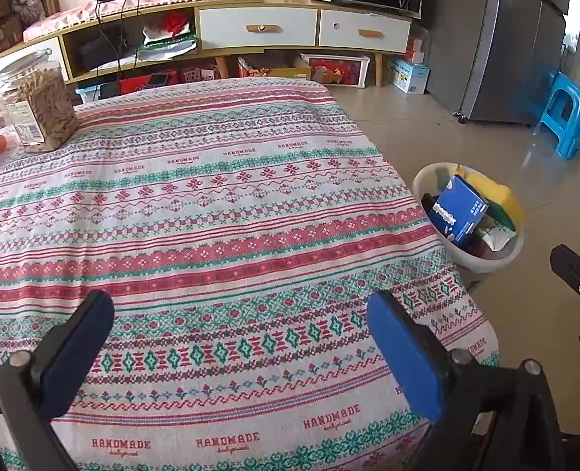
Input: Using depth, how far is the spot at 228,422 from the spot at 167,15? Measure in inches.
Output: Roughly 50.2 in.
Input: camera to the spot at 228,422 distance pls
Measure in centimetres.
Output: The depth is 17.0 cm.
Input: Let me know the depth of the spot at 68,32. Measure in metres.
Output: Close to 0.699 m.
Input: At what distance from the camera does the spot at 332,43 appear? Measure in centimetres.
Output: Close to 107.4 cm.
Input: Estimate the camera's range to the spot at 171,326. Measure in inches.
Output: It's 8.4 in away.
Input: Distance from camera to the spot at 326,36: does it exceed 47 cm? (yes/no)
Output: yes
